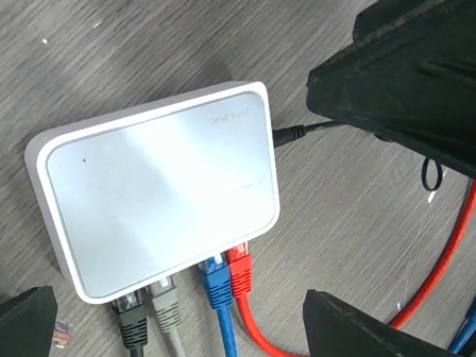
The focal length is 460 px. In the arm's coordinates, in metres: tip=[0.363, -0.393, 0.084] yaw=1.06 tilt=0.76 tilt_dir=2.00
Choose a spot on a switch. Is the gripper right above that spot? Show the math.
Switch: pixel (155, 189)
Where the gripper would land: (124, 257)
Gap right in the picture ≈ 0.013 m
Gap up in the picture ≈ 0.027 m
Picture right, in the arm's axes = (cos(yaw), sin(yaw)) = (cos(1.06), sin(1.06)) = (0.489, 0.872)
Picture up, in the arm's axes = (-sin(yaw), cos(yaw)) = (-0.872, 0.489)
Move = gap right * picture right + gap up * picture up = 0.013 * (0.489, 0.872) + 0.027 * (-0.872, 0.489) = (-0.017, 0.025) m
Target = tip + move = (0.363, -0.393) + (-0.017, 0.025) = (0.346, -0.368) m
Distance to move = sqrt((-0.017)^2 + 0.025^2) = 0.030 m
Lined up (within 0.02 m)? 0.030 >= 0.02, so no
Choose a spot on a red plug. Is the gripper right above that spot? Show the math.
Red plug: pixel (241, 269)
Where the gripper would land: (124, 257)
Gap right in the picture ≈ 0.066 m
Gap up in the picture ≈ -0.019 m
Picture right, in the arm's axes = (cos(yaw), sin(yaw)) = (cos(1.06), sin(1.06)) = (0.489, 0.872)
Picture up, in the arm's axes = (-sin(yaw), cos(yaw)) = (-0.872, 0.489)
Move = gap right * picture right + gap up * picture up = 0.066 * (0.489, 0.872) + (-0.019) * (-0.872, 0.489) = (0.049, 0.048) m
Target = tip + move = (0.363, -0.393) + (0.049, 0.048) = (0.412, -0.345) m
Distance to move = sqrt(0.049^2 + 0.048^2) = 0.069 m
Lined up (within 0.02 m)? 0.069 >= 0.02, so no
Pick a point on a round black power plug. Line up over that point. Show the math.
Round black power plug: pixel (293, 133)
Where the gripper would land: (124, 257)
Gap right in the picture ≈ 0.092 m
Gap up in the picture ≈ 0.047 m
Picture right, in the arm's axes = (cos(yaw), sin(yaw)) = (cos(1.06), sin(1.06)) = (0.489, 0.872)
Picture up, in the arm's axes = (-sin(yaw), cos(yaw)) = (-0.872, 0.489)
Move = gap right * picture right + gap up * picture up = 0.092 * (0.489, 0.872) + 0.047 * (-0.872, 0.489) = (0.004, 0.103) m
Target = tip + move = (0.363, -0.393) + (0.004, 0.103) = (0.367, -0.290) m
Distance to move = sqrt(0.004^2 + 0.103^2) = 0.103 m
Already lined up (within 0.02 m)? 0.103 >= 0.02, so no
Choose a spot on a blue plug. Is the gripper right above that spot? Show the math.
Blue plug: pixel (216, 282)
Where the gripper would land: (124, 257)
Gap right in the picture ≈ 0.049 m
Gap up in the picture ≈ -0.023 m
Picture right, in the arm's axes = (cos(yaw), sin(yaw)) = (cos(1.06), sin(1.06)) = (0.489, 0.872)
Picture up, in the arm's axes = (-sin(yaw), cos(yaw)) = (-0.872, 0.489)
Move = gap right * picture right + gap up * picture up = 0.049 * (0.489, 0.872) + (-0.023) * (-0.872, 0.489) = (0.044, 0.031) m
Target = tip + move = (0.363, -0.393) + (0.044, 0.031) = (0.407, -0.362) m
Distance to move = sqrt(0.044^2 + 0.031^2) = 0.054 m
Lined up (within 0.02 m)? 0.054 >= 0.02, so no
